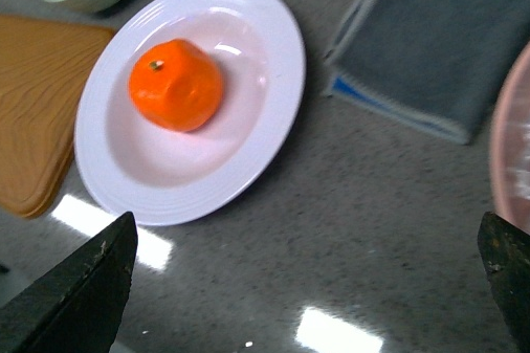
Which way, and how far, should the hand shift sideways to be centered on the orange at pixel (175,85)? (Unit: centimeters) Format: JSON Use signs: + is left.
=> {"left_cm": 7.8}
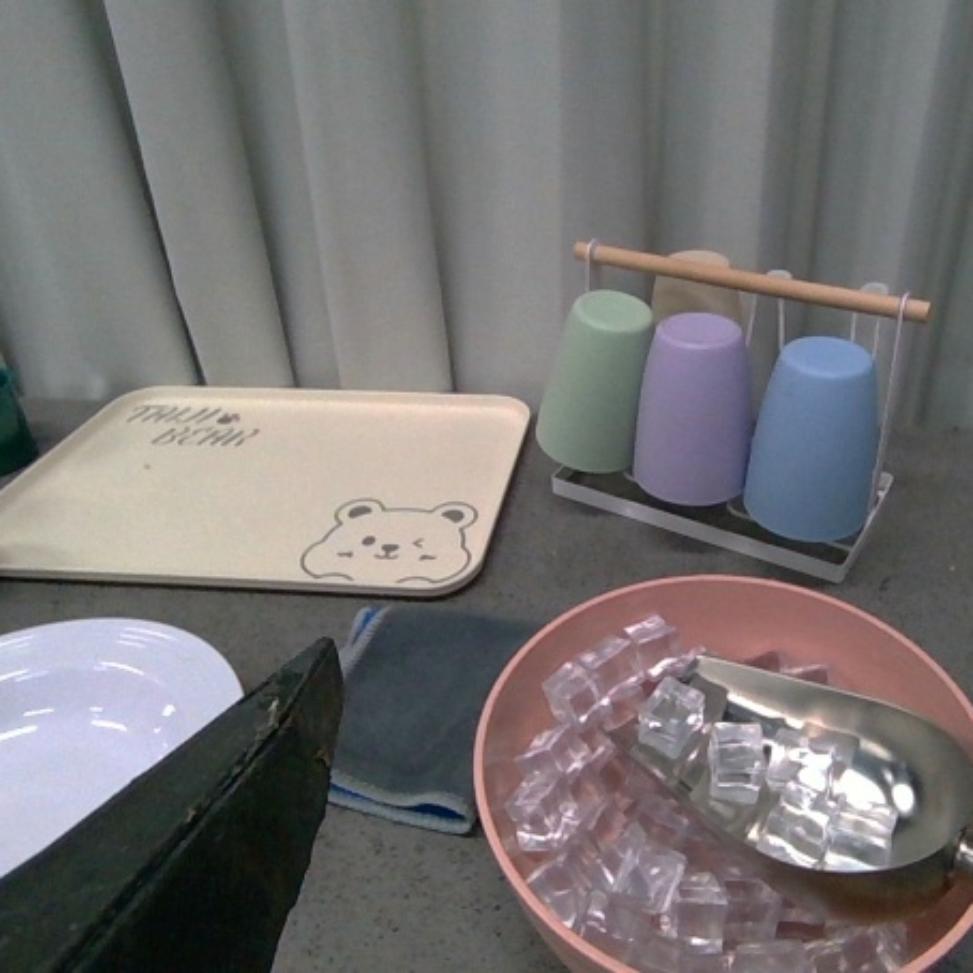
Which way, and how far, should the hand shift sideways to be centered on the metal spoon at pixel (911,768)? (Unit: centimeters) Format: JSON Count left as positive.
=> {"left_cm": -10.6}
